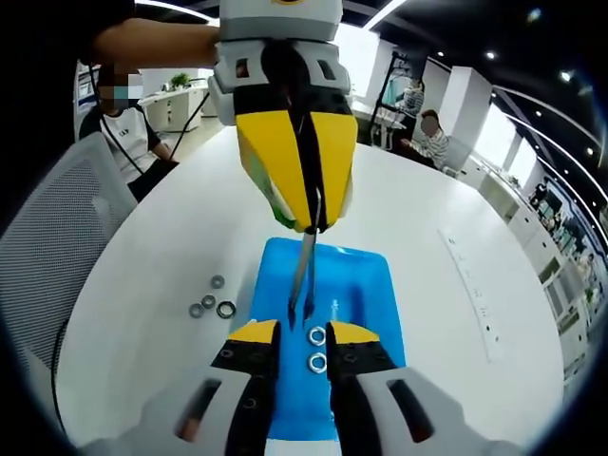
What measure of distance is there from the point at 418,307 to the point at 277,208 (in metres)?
0.240

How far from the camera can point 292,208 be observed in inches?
2.57

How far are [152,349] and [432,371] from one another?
0.295m

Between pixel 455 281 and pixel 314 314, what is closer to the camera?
pixel 314 314

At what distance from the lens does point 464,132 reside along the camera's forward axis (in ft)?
8.579

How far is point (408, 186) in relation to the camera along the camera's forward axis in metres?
0.489

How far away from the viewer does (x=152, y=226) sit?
23.0 cm

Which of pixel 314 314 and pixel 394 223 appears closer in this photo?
pixel 314 314

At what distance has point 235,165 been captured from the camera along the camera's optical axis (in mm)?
388

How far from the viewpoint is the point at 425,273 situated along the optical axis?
264 millimetres

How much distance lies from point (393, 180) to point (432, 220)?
16.2 cm

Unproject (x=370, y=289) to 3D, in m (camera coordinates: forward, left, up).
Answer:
(0.203, -0.070, -0.061)

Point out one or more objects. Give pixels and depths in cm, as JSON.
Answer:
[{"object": "container", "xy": [360, 275], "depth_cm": 21.2}]

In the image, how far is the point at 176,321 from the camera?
0.154 meters

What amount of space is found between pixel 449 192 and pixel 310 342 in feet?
2.238

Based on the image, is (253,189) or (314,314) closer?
(314,314)

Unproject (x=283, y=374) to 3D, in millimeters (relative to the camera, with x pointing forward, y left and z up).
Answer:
(142, 19, -124)

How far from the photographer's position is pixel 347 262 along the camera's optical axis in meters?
0.203
